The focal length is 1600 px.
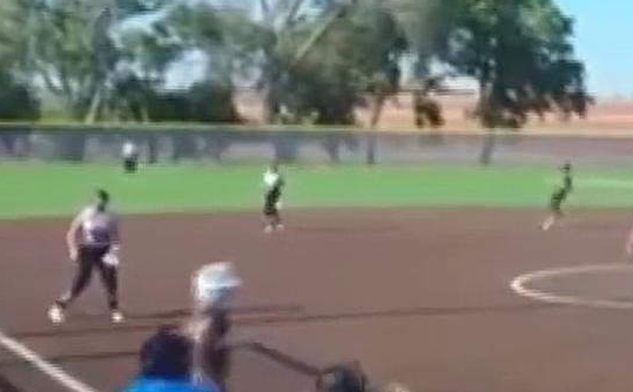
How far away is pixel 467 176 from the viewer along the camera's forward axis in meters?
54.8

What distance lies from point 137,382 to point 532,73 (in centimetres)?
4406

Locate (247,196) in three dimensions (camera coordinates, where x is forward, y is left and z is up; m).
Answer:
(45.78, 1.97, -0.02)

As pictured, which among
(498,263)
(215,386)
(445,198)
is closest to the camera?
(215,386)

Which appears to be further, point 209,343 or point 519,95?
point 519,95

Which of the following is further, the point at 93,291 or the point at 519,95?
the point at 519,95

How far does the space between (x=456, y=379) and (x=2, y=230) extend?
19.3 metres

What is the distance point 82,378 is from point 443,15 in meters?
35.3

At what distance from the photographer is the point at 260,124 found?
188 feet

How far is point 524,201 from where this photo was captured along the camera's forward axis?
45.2m

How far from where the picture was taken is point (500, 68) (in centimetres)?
4948

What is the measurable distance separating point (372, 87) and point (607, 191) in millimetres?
10199

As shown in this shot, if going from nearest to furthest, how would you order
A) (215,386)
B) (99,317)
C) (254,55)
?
(215,386) → (99,317) → (254,55)

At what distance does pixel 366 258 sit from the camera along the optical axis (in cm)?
2870

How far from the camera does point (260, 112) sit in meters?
58.1

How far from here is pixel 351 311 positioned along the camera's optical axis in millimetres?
20874

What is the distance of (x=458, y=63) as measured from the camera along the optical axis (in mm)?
48959

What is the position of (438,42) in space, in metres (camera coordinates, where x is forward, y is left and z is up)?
(48.65, -3.70, 4.65)

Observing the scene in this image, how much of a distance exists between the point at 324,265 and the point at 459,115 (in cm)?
2835

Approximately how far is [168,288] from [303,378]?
8392mm

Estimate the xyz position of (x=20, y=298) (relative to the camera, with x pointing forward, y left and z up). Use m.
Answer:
(21.68, 3.98, -1.38)

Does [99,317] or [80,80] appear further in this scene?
[80,80]

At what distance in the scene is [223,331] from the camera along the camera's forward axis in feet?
26.0
